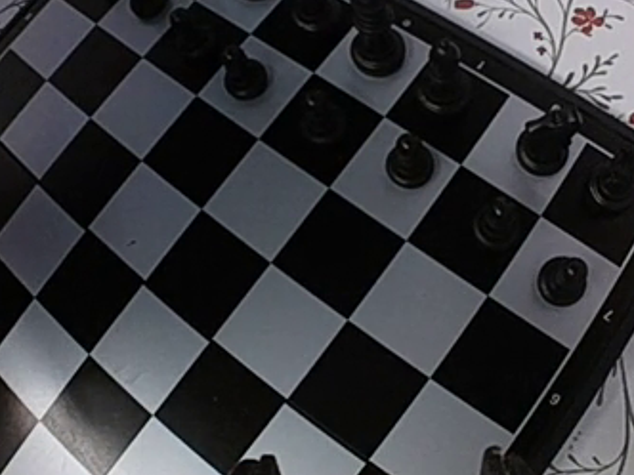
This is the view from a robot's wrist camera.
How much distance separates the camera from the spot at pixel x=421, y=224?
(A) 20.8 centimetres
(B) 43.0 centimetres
(A) 20.8 centimetres
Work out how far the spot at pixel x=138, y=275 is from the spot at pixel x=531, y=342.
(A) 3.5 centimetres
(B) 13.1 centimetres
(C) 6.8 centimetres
(B) 13.1 centimetres
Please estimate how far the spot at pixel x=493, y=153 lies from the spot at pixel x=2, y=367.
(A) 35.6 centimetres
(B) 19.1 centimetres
(B) 19.1 centimetres
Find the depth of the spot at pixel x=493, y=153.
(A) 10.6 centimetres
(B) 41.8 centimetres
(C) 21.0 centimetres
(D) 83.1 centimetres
(C) 21.0 centimetres
